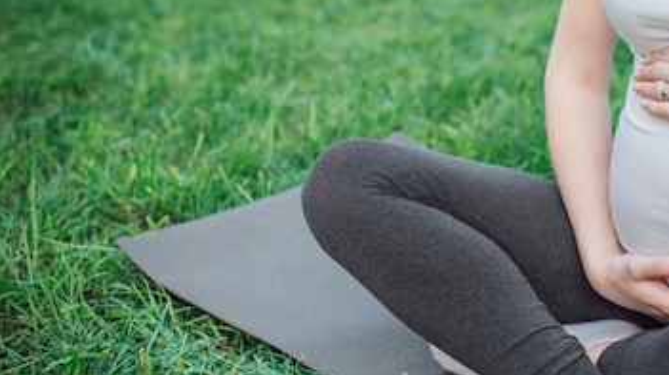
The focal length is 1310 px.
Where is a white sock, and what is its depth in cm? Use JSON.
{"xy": [574, 330], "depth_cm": 131.2}
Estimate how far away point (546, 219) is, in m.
1.34
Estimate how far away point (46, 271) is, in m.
1.53
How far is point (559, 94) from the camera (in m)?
1.40
